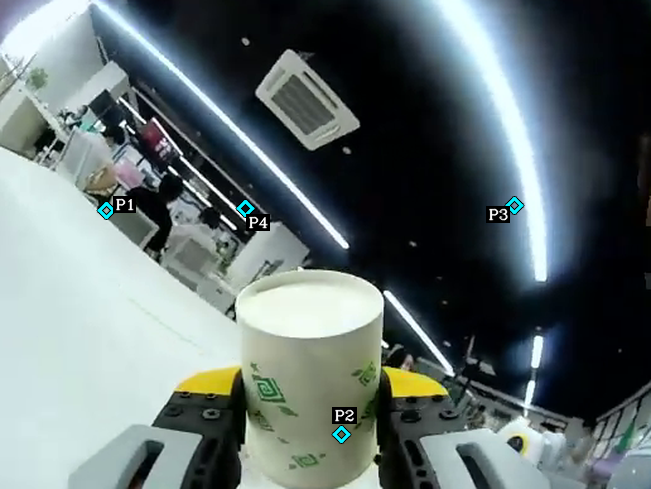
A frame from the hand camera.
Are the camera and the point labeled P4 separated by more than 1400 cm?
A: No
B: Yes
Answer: A: No
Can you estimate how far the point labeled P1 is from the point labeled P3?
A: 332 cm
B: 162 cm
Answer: A: 332 cm
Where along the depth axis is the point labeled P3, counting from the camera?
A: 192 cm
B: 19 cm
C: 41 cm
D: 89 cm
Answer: A: 192 cm
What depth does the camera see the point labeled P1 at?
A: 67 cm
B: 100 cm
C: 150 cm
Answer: C: 150 cm
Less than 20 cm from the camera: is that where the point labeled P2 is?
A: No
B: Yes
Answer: B: Yes
